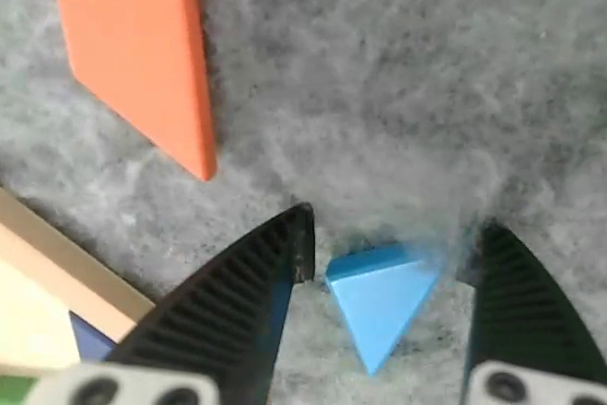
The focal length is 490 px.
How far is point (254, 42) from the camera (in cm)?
10.6
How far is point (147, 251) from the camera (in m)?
0.128
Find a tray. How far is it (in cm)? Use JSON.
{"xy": [56, 262], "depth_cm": 12.1}
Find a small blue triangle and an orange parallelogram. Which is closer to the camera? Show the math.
Small blue triangle: at (381, 291), depth: about 11.9 cm
Orange parallelogram: at (129, 18), depth: about 9.6 cm
Depths: 9.6 < 11.9
Closer to the camera: orange parallelogram
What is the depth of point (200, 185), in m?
0.119
